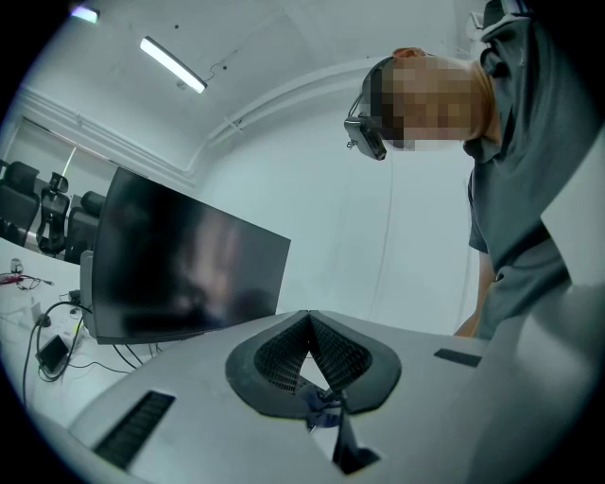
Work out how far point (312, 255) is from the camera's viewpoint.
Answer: 101.1 centimetres
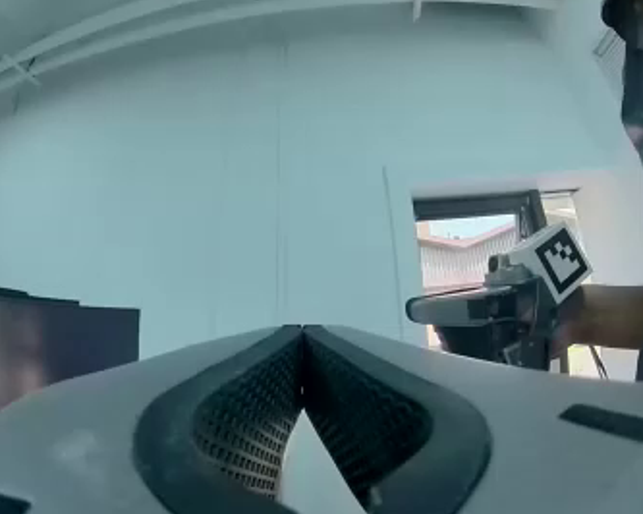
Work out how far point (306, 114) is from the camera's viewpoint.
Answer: 140.3 centimetres
